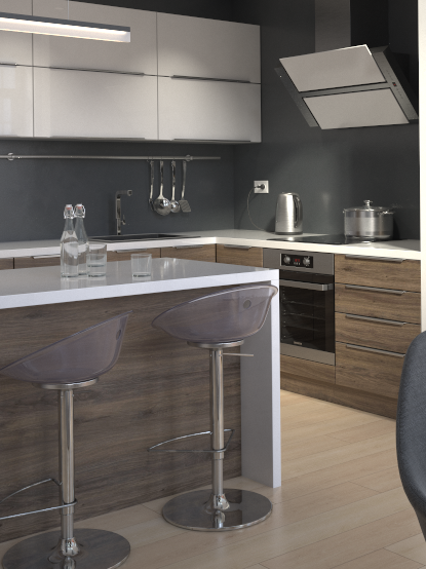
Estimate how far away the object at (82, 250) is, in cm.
336.2
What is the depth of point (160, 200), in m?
6.002
